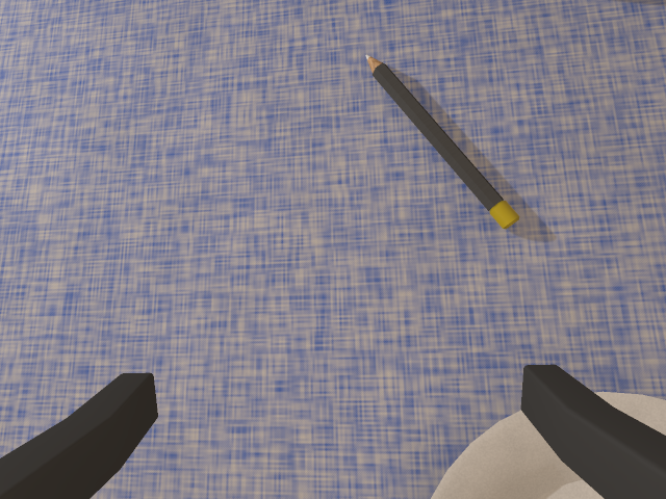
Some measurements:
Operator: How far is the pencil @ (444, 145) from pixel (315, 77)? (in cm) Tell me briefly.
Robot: approx 7.7 cm
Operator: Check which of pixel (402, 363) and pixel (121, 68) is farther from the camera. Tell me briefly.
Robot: pixel (121, 68)
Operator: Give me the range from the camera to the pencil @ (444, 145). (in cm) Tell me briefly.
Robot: Depth: 18.7 cm.
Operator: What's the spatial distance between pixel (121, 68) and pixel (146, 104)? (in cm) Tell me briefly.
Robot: Around 2.9 cm.
